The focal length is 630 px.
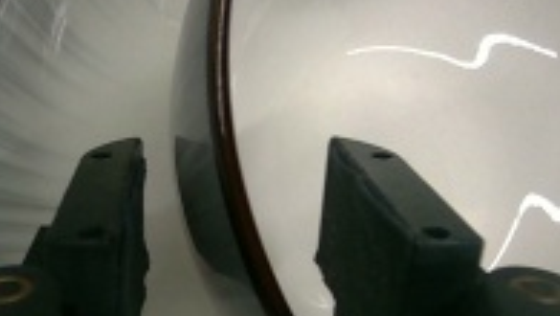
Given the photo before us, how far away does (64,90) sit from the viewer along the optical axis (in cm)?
11.4

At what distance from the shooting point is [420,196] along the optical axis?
0.290 ft

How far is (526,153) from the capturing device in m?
0.167

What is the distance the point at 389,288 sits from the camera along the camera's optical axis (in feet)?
0.272

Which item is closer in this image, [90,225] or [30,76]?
[90,225]

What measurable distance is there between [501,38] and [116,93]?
0.098 metres

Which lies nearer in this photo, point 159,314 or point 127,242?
point 127,242

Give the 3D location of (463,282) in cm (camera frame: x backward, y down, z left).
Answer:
(-7.9, 1.5, -2.2)

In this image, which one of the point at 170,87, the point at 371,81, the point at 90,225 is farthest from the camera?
the point at 371,81

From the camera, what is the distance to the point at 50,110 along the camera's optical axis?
111mm

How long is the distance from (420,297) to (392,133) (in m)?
0.080

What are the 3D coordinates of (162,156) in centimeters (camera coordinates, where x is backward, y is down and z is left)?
(-12.9, 0.0, 2.5)

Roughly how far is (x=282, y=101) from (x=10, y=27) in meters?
0.064

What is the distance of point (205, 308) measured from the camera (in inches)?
4.91

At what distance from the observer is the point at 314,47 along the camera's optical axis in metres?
0.151

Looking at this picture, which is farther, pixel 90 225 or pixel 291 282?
pixel 291 282

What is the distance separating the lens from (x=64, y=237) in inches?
2.73

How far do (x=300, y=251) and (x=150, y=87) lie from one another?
48 mm

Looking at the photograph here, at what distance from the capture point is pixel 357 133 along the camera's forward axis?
0.151 meters

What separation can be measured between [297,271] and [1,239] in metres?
0.066

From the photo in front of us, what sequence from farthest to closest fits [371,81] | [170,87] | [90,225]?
[371,81]
[170,87]
[90,225]

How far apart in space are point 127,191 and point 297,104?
6.9 centimetres

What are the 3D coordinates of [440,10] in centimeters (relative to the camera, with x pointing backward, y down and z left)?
(-16.4, -3.6, -3.8)
